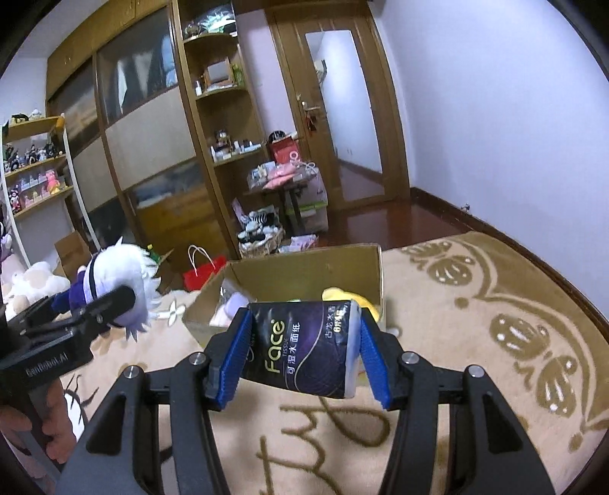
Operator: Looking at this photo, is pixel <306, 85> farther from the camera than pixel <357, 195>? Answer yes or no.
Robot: No
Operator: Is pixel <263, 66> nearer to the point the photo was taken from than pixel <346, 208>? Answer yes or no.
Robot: Yes
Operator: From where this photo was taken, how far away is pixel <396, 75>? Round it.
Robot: Roughly 5 feet
